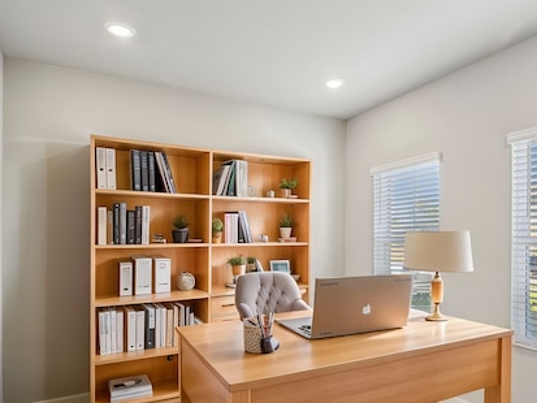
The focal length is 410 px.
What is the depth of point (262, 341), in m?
1.63
